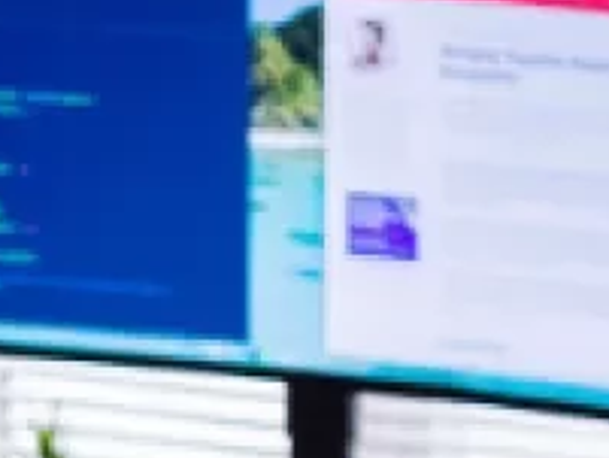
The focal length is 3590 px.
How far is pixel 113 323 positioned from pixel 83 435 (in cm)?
61

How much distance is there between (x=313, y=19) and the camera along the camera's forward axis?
2370mm

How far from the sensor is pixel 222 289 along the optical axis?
2.45m

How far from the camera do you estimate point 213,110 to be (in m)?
2.40

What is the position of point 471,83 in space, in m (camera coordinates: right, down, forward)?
(0.11, -0.09, 2.33)

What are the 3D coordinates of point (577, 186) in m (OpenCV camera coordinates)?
(0.17, -0.03, 2.32)

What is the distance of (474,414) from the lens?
2924mm

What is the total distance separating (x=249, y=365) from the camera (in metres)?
2.45

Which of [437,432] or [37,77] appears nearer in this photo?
[37,77]

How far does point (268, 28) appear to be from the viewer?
7.82 feet

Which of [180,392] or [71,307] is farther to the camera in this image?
[180,392]

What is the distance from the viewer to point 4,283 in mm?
2502

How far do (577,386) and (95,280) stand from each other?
35 cm

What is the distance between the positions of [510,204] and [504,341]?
97 mm

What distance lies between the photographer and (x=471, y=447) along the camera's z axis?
2918 millimetres

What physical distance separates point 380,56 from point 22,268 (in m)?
0.31

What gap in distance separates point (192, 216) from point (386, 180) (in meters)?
0.14

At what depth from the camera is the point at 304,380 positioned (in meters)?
2.44

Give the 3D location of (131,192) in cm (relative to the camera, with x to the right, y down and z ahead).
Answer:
(-12, -2, 244)

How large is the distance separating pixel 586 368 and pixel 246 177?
259 millimetres
